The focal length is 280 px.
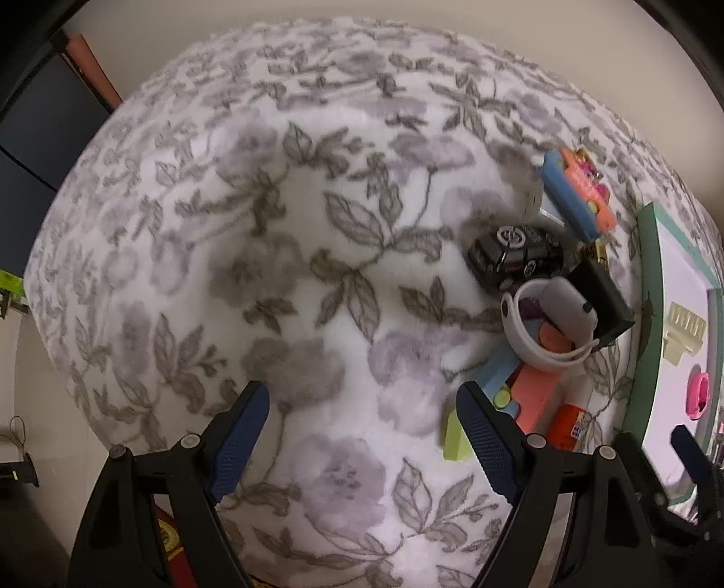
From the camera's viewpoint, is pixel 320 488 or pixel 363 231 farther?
pixel 363 231

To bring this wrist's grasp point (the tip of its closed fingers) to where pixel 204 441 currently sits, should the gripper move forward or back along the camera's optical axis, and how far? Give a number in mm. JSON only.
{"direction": "back", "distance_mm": 62}

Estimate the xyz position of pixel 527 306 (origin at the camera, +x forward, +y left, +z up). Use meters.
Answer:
(0.149, -0.102, 0.002)

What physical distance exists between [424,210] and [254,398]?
15.8 cm

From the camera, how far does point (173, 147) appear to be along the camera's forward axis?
21.6 centimetres

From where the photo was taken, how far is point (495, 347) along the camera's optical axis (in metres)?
0.161

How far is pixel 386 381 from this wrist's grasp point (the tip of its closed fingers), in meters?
0.034

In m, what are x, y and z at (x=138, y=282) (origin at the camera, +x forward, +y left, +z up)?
(0.185, 0.194, 0.025)

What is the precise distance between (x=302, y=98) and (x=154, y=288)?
22.7cm

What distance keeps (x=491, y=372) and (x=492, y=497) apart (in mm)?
90

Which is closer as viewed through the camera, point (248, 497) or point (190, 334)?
point (248, 497)

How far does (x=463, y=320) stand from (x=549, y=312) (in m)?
0.056

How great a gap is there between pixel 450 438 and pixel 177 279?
22.0 centimetres

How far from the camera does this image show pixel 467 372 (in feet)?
0.521

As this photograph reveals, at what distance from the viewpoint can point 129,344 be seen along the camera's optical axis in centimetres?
17.3

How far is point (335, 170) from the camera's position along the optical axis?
0.630 ft

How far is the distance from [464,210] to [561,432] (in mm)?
166

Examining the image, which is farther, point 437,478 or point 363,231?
point 363,231

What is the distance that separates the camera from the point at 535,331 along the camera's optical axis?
0.144 m

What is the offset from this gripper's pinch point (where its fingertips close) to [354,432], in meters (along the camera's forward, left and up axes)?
(0.024, 0.004, -0.037)

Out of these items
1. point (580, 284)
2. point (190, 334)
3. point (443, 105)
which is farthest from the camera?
point (443, 105)

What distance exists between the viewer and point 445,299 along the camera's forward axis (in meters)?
0.168

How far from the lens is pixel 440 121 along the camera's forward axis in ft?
0.652

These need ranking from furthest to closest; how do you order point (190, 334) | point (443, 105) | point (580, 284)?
point (443, 105)
point (190, 334)
point (580, 284)

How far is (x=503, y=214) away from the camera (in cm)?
17.8

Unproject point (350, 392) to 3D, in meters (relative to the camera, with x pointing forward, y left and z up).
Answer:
(0.160, 0.006, -0.048)

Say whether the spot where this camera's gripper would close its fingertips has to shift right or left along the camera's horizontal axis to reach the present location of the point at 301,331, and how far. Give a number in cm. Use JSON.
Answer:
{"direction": "left", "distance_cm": 3.6}
